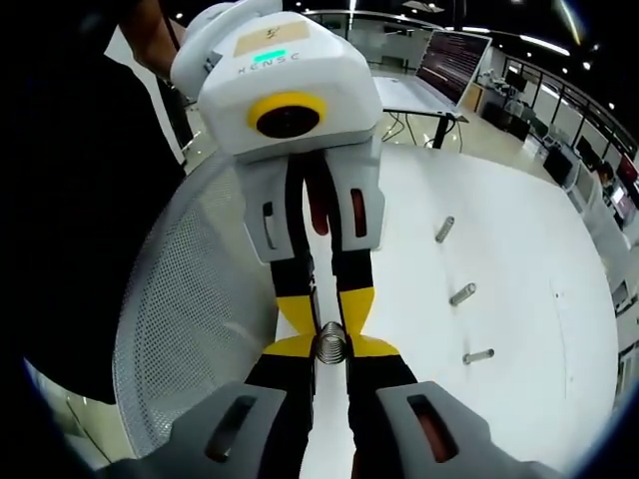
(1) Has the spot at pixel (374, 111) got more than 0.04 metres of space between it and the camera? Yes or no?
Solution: Yes.
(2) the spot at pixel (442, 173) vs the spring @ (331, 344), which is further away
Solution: The spot at pixel (442, 173).
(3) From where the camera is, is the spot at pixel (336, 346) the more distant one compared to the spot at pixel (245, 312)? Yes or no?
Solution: No.
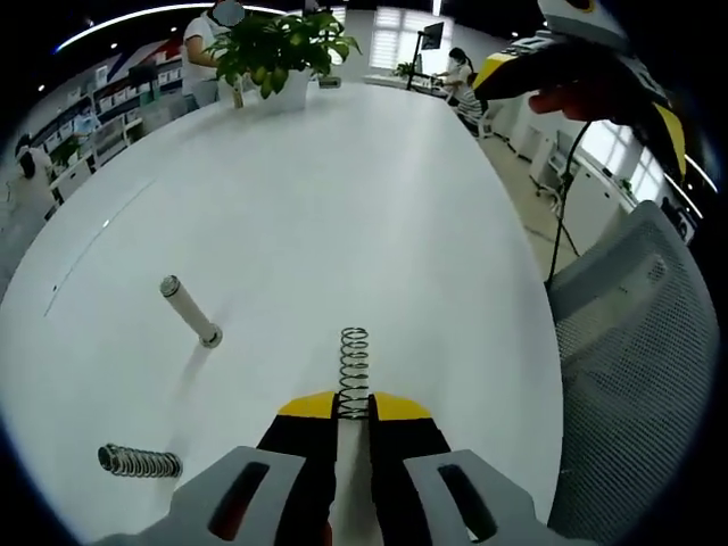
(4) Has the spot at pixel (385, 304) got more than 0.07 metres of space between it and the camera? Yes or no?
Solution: Yes.
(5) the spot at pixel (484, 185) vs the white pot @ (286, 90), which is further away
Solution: The white pot @ (286, 90).
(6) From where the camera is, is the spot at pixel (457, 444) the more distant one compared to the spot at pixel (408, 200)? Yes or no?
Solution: No.
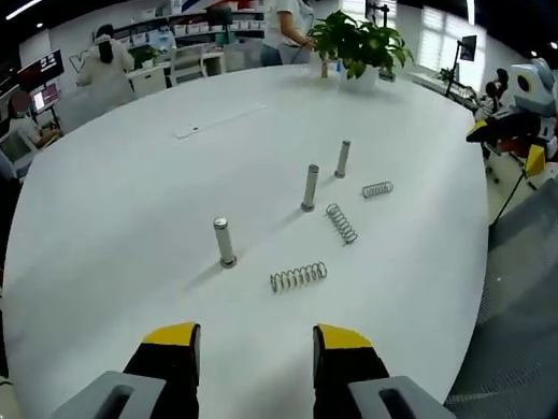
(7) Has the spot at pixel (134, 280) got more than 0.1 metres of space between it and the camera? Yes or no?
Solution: Yes.
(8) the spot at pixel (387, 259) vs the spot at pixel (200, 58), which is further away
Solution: The spot at pixel (200, 58).
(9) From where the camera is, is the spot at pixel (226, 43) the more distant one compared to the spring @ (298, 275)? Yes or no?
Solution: Yes.
